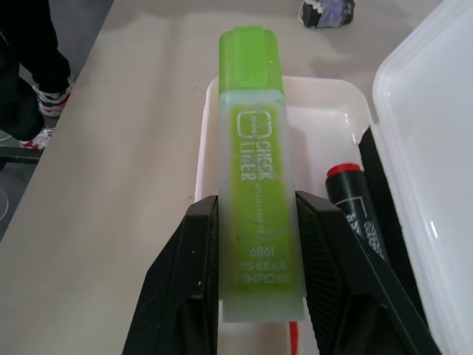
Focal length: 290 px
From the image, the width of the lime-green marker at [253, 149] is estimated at 2.3 cm.
